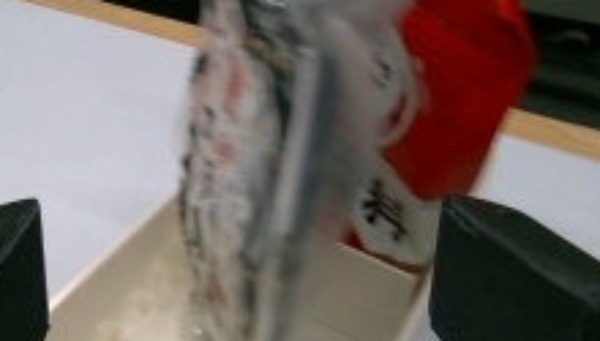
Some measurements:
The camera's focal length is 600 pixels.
Operator: I'd like the distance from the camera to the red packet at x=454, y=72.
(1) 44.6 cm
(2) 21.2 cm
Robot: 2
Operator: I'd like the distance from the camera to the point at x=31, y=339.
(1) 8.2 cm
(2) 3.9 cm
Robot: 1
Operator: I'd like the distance from the camera to the point at x=1, y=219.
(1) 37.0 cm
(2) 17.3 cm
(3) 8.1 cm
Robot: 3
